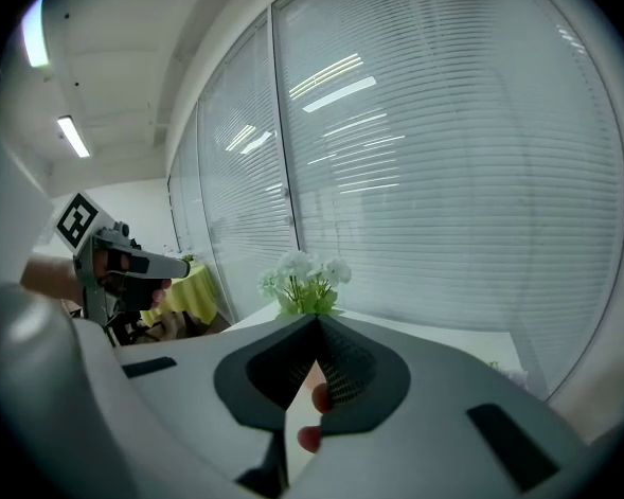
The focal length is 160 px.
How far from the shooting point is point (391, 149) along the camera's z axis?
1.085 feet

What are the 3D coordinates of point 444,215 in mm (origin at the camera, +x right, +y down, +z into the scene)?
(307, -76, 298)

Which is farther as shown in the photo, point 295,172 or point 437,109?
point 295,172

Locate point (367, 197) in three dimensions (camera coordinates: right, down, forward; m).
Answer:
(0.151, -0.143, 0.411)

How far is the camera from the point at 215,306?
1.537 meters

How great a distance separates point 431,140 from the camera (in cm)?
26.4

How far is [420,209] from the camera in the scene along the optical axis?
332 millimetres

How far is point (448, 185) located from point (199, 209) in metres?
1.734

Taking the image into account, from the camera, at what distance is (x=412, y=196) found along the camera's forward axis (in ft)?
1.098

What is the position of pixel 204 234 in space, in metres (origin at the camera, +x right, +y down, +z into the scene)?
(-1.017, -0.130, 1.373)

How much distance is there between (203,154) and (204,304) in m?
1.374

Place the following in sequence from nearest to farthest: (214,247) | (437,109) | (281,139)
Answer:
(437,109) → (281,139) → (214,247)

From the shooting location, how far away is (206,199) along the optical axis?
46.30 inches

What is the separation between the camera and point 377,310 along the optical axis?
0.483 metres

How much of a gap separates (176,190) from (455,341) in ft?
11.003

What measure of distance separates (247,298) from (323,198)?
37.04 inches

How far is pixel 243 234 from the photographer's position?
877 millimetres

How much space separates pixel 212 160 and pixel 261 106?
2.054 ft

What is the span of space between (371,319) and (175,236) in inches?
160.43

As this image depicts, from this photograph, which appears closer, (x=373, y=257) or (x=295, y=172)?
(x=373, y=257)

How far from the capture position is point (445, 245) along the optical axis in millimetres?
313

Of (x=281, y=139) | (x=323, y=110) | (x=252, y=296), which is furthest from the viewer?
(x=252, y=296)

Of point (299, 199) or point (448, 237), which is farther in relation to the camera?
point (299, 199)
